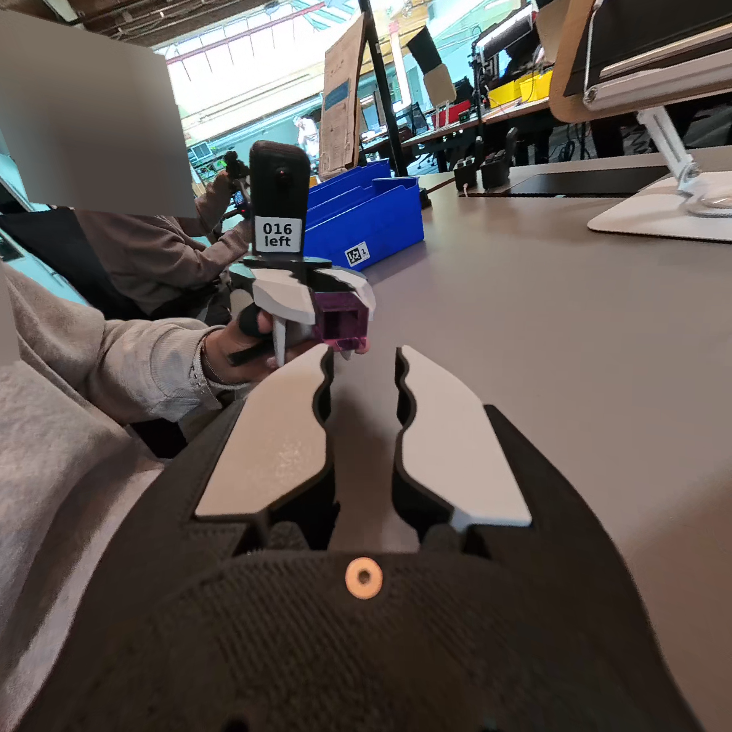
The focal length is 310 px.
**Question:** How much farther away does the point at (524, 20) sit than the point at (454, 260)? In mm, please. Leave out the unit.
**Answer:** 1165

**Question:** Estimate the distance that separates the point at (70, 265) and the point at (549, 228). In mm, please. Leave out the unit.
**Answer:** 1304

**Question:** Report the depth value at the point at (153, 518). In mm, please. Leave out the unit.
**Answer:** 62

